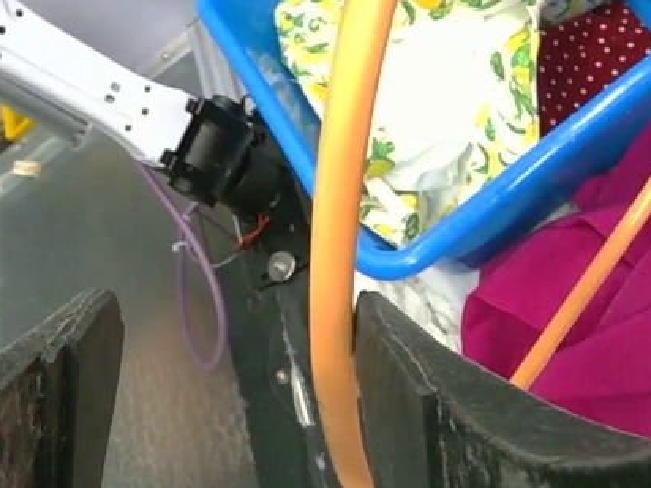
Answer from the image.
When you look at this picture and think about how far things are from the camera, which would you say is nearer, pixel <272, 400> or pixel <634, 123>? It looks like pixel <634, 123> is nearer.
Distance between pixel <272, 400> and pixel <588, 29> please Estimated: 15 in.
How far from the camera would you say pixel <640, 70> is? Estimated at 15 in.
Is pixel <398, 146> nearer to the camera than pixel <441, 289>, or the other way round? Pixel <398, 146>, by the look of it.
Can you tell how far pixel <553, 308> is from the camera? About 17 in.
